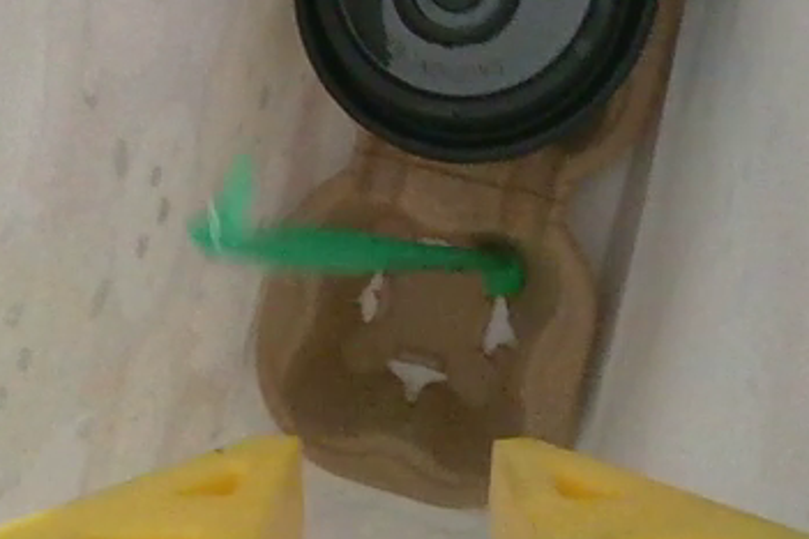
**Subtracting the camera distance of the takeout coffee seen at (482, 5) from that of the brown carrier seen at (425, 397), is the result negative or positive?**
Positive.

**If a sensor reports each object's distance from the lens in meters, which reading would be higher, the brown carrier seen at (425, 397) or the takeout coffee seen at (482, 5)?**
The brown carrier.

